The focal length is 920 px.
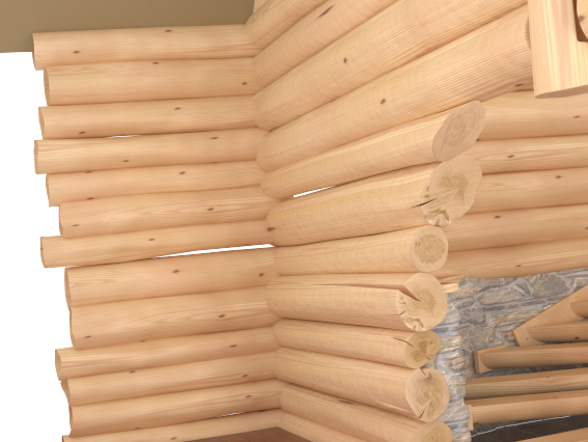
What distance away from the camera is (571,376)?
8.18 meters

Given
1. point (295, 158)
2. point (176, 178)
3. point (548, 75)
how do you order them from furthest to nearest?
point (176, 178)
point (295, 158)
point (548, 75)

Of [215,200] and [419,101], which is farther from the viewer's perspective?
[215,200]

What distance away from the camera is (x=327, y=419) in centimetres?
879

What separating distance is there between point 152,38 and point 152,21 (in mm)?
209

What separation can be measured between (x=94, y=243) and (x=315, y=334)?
250 centimetres

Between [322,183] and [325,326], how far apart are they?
137 cm

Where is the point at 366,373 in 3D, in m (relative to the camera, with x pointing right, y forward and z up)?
(0.62, 7.81, -1.29)

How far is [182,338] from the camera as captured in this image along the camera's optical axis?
972cm

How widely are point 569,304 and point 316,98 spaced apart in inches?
127

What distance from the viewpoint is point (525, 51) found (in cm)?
550

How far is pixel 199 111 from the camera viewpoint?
9819 mm

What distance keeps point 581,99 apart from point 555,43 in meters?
4.39

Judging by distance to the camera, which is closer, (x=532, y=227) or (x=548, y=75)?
(x=548, y=75)

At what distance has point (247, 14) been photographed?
1010cm

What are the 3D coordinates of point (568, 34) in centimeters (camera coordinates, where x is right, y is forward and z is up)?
(144, 510, 98)

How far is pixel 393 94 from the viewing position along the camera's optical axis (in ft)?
23.0

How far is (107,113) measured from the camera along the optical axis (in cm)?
946

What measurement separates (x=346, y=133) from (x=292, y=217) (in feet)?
5.22

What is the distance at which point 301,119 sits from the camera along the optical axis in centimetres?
889

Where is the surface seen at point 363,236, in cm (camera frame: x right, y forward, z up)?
(61, 829, -14)

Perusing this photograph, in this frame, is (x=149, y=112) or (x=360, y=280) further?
(x=149, y=112)

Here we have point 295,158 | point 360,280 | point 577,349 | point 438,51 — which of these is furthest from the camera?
point 295,158
